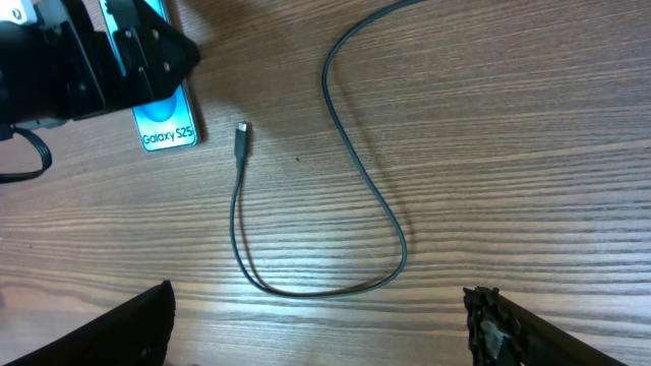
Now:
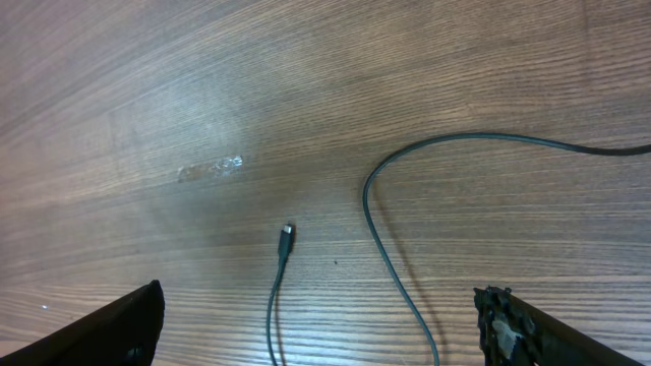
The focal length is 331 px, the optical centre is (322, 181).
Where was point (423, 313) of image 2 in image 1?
[391, 204]
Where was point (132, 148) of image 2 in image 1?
hidden
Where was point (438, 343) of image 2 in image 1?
[407, 233]
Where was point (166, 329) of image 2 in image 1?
[131, 249]
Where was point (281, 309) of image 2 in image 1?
[244, 215]
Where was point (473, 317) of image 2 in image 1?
[442, 204]
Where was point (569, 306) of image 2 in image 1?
[539, 183]
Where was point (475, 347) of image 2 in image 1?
[443, 233]
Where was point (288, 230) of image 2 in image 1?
[243, 128]
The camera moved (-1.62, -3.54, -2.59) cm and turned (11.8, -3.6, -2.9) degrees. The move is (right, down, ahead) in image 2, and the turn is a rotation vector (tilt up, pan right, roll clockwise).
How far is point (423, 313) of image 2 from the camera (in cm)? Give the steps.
In image 1: (391, 204)
Lens distortion: small
With the camera's turn undone = (391, 204) rotated by (-11.8, 3.6, 2.9) degrees = (413, 280)
Disparity in y = 280 - 313 = -33 px
Pixels from centre = 280 - 181 = 99 px
Depth = (focal length * move down - pixels from centre * move ahead) / disparity = (331 * (-3.54) - 99 * (-2.59)) / (-33) = (-1171.74 - (-256.41)) / (-33) = -915.33 / (-33) = 27.7 cm
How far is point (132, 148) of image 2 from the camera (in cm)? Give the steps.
In image 1: hidden, so can't triangulate
Estimated depth ~ 39.8 cm
